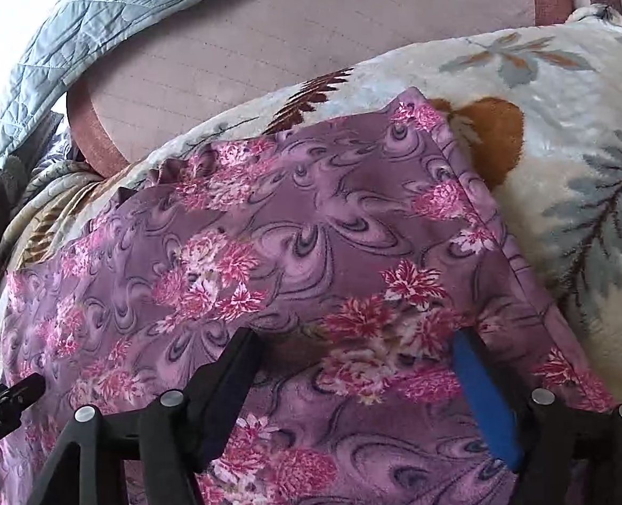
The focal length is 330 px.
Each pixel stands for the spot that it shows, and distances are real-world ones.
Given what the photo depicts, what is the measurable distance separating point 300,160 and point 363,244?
7.3cm

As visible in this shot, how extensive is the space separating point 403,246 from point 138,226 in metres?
0.17

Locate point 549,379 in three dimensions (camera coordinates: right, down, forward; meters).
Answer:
(0.079, 0.044, 0.083)

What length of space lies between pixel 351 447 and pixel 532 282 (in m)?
0.09

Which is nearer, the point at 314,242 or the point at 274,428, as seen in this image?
the point at 274,428

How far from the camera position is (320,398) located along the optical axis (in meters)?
0.11

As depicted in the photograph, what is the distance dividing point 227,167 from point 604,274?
0.724 feet

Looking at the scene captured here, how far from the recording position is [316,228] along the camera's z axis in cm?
14.3

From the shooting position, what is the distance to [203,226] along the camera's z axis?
0.17m

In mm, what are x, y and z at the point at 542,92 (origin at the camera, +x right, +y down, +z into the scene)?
(164, -117, 172)

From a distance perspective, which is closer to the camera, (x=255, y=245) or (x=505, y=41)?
(x=255, y=245)

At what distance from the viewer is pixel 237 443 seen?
0.11 metres

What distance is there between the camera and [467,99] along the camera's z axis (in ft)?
0.64

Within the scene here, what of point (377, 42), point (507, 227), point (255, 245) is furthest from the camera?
point (377, 42)

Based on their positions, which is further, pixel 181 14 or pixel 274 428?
pixel 181 14

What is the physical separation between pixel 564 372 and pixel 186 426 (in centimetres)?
11.8

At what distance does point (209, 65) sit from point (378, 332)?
0.35 metres

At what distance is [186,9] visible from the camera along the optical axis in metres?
0.27

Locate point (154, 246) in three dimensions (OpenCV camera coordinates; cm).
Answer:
(-9.5, -0.3, 18.3)

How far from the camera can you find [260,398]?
0.371 ft

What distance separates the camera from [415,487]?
0.08 m

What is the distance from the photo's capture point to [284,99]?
29.2 centimetres

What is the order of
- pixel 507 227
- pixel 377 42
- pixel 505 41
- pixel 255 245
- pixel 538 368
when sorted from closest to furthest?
1. pixel 538 368
2. pixel 507 227
3. pixel 255 245
4. pixel 505 41
5. pixel 377 42
